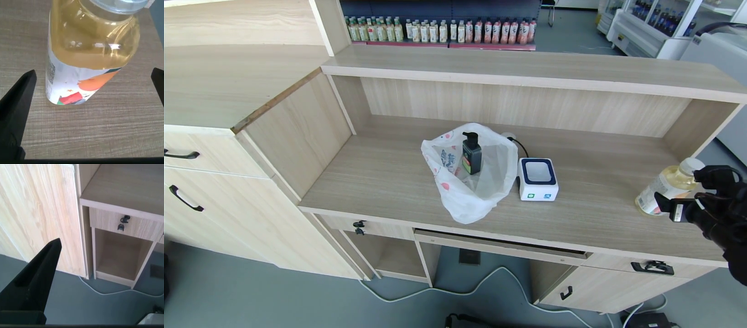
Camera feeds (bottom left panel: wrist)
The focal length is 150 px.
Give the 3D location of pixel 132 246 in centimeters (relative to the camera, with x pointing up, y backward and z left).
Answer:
(-0.6, -103.6, -36.1)

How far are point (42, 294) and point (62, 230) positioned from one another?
58.0cm

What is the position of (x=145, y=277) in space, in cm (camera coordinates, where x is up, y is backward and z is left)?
(-22.3, -101.3, -44.5)

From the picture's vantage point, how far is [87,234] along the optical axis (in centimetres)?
69.0

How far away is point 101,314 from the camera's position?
90.5 cm

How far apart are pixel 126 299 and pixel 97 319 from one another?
21.7 cm

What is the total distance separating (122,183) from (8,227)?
576 mm

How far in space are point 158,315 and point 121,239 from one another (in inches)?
21.11

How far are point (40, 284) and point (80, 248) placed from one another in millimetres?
634

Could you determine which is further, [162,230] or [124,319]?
[124,319]

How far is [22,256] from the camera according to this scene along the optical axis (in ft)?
3.308

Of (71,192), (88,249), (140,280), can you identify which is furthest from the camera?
(140,280)

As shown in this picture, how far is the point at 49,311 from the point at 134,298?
0.543 meters

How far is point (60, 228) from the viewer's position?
66.3 cm

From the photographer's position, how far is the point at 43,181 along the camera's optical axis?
510 millimetres

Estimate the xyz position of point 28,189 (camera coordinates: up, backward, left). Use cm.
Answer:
(19.6, -55.6, 18.2)

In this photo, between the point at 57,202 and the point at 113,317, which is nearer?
the point at 57,202

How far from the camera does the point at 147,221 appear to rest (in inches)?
19.49

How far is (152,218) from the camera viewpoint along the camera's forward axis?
462 millimetres

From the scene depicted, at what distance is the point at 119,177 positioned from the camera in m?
0.582

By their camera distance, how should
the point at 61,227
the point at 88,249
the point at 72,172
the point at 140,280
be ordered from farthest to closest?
the point at 140,280
the point at 88,249
the point at 61,227
the point at 72,172

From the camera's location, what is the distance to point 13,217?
71.0cm

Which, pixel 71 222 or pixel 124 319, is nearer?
pixel 71 222
